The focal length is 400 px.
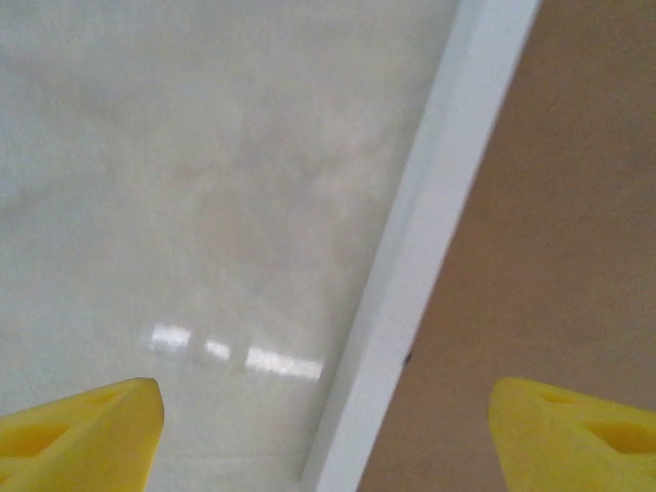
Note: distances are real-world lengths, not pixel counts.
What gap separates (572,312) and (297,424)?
0.472 feet

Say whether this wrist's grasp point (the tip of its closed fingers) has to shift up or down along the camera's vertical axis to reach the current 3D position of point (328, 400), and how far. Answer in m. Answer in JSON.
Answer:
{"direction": "down", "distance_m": 0.038}

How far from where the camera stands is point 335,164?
164mm

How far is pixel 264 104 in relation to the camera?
156mm

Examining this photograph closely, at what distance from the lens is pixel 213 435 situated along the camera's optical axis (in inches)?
7.51

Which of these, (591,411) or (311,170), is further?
(311,170)

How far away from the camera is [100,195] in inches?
6.21

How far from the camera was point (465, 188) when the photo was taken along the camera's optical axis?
17.0 cm

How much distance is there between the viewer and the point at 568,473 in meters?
0.065

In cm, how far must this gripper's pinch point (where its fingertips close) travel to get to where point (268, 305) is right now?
8.8

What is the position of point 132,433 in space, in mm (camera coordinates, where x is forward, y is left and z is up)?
(81, 38, -38)

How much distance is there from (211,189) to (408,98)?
0.087 m

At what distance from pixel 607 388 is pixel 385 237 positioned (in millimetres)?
148

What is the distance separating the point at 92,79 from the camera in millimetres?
147

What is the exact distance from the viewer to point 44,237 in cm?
16.0

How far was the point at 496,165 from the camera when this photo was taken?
0.171 metres

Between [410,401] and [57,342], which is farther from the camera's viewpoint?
[410,401]

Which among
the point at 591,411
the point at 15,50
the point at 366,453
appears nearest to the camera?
the point at 591,411

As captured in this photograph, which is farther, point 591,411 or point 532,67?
point 532,67

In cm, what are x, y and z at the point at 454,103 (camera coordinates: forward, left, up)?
(16.3, -5.4, 5.9)

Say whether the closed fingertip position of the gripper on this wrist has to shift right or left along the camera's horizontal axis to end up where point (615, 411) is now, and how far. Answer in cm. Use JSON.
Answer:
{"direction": "right", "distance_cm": 5.2}

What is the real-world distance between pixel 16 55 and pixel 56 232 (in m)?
0.065

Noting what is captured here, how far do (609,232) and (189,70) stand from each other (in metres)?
0.195

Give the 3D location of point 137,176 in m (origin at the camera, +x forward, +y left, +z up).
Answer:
(0.158, 0.073, 0.028)

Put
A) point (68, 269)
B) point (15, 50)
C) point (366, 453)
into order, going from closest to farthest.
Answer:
point (15, 50), point (68, 269), point (366, 453)

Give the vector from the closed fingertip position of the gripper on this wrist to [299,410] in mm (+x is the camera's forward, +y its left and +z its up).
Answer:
(99, 11, -43)

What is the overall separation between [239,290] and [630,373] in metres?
0.204
